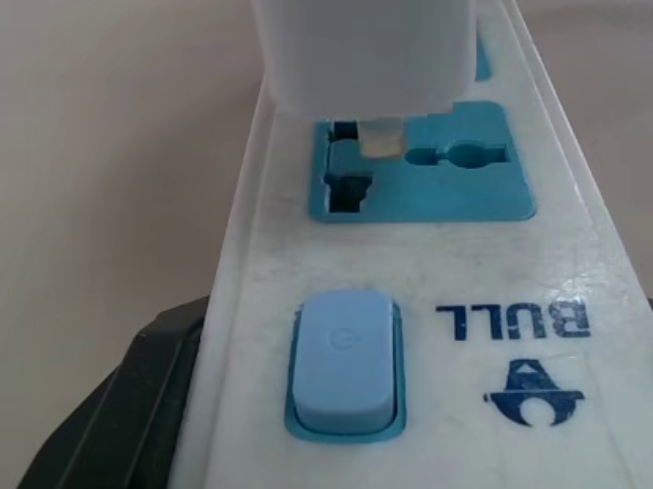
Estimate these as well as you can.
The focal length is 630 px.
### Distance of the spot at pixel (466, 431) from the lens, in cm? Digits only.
6.2

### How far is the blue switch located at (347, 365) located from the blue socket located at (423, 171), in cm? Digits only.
3.9

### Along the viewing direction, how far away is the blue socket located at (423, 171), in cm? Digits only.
9.4

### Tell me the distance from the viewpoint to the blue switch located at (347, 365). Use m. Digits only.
0.065

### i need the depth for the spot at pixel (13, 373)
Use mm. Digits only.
118

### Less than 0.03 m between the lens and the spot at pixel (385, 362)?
No.

